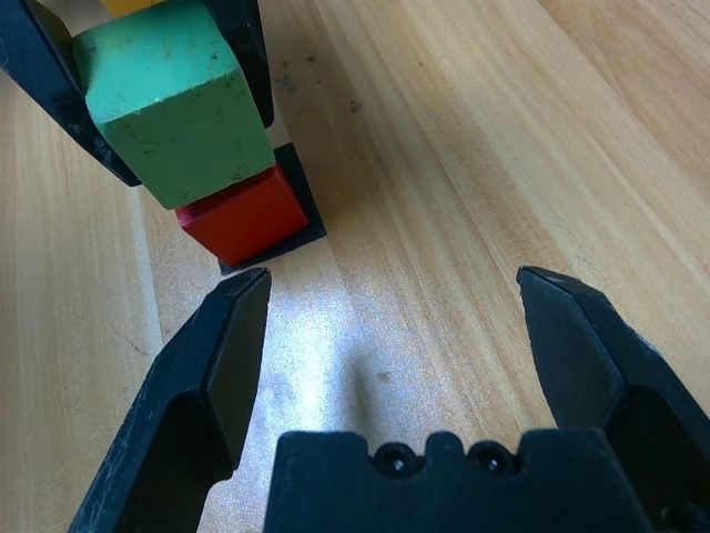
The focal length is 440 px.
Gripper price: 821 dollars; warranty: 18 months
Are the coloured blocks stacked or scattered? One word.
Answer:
Stacked
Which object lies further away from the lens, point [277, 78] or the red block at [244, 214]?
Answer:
point [277, 78]
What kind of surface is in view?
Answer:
It is a light wooden surface with visible grain.
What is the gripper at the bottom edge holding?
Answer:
Nothing
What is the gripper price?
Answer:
The gripper price is 821 dollars.
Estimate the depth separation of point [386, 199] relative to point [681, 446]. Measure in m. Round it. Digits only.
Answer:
0.12
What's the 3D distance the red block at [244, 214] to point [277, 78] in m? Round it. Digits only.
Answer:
0.10
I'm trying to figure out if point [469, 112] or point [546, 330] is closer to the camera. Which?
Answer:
point [546, 330]
